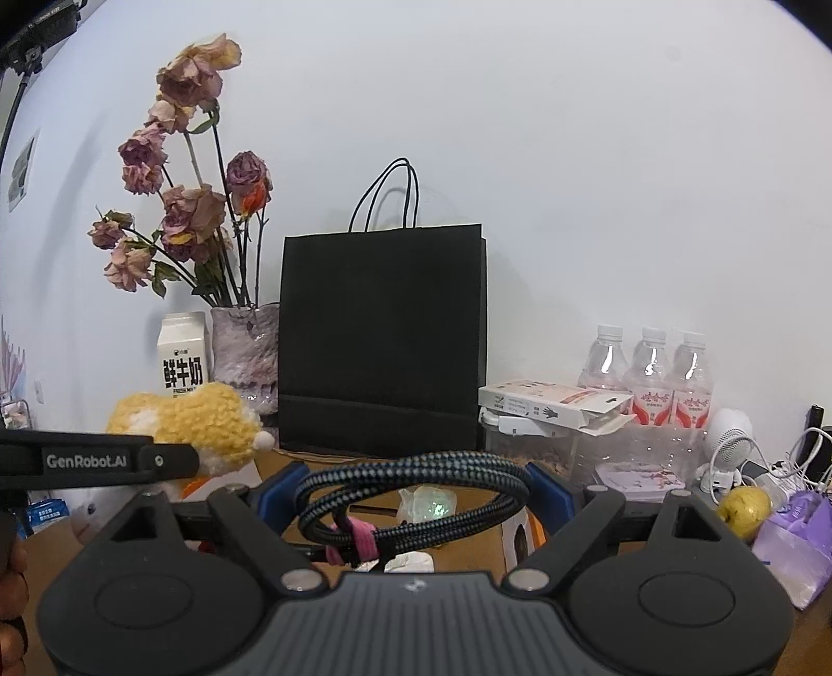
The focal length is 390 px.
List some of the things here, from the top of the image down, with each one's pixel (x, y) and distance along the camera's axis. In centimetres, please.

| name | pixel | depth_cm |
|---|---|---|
| dried rose bouquet | [208, 240] | 40.5 |
| black paper bag | [382, 339] | 43.1 |
| marbled vase | [244, 340] | 47.1 |
| white milk carton | [182, 342] | 46.5 |
| clear plastic bottle | [606, 367] | 44.9 |
| clear plastic bottle | [647, 378] | 43.7 |
| clear plastic bottle | [691, 380] | 41.0 |
| white cardboard box | [591, 412] | 34.8 |
| yellow plush toy | [225, 433] | 20.1 |
| clear plastic container | [551, 446] | 40.9 |
| clear plastic container | [678, 451] | 41.6 |

